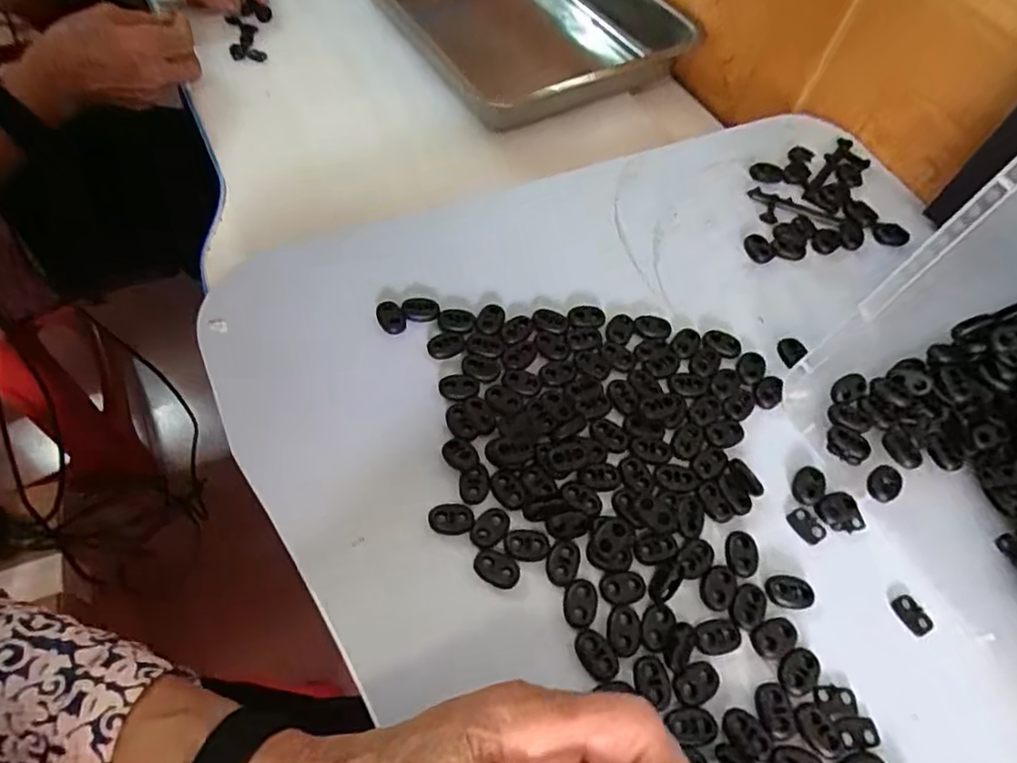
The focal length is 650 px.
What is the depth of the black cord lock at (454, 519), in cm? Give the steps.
Opposite edges: (428, 519), (475, 519)
Real span ≈ 2.3 cm
Span in the image = 475 - 428 = 47 px
Distance = focal length · real span / span in the image = 650 · 2.3 / 47 = 31.8 cm
